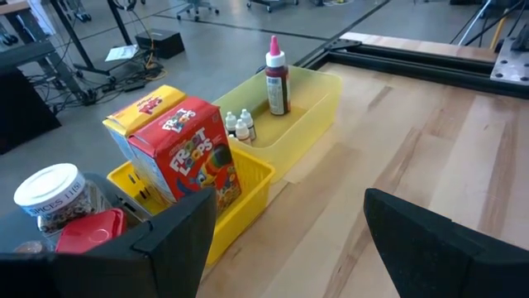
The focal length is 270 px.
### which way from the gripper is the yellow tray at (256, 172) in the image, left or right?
left

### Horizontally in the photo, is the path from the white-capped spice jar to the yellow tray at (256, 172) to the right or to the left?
right

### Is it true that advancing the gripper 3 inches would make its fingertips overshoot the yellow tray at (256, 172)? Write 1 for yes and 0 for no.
0

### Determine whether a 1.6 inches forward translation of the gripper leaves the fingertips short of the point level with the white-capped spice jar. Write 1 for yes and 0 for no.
1

